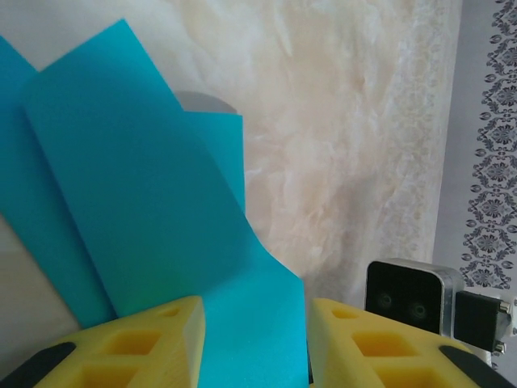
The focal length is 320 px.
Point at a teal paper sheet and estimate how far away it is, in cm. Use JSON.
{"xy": [166, 230], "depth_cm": 8.0}
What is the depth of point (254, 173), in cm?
11.9
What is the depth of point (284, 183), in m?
0.137
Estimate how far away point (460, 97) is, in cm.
52.0
